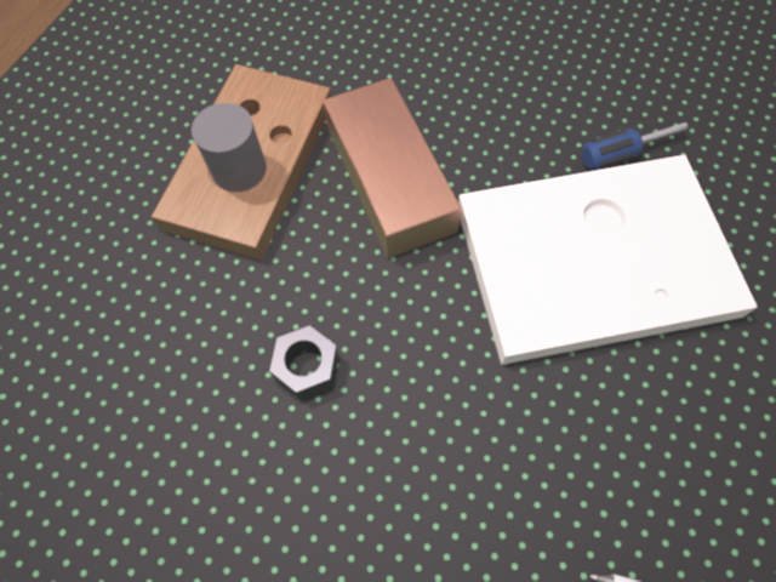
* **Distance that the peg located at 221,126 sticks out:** 0.048 m
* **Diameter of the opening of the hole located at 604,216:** 0.030 m
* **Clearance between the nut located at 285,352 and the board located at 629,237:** 0.105 m
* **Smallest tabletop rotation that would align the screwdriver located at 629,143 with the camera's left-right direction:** 20 degrees
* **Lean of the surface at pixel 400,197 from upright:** 90 degrees
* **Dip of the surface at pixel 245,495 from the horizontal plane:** 0 degrees
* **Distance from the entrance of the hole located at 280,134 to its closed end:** 0.009 m
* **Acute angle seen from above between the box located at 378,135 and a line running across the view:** 68 degrees
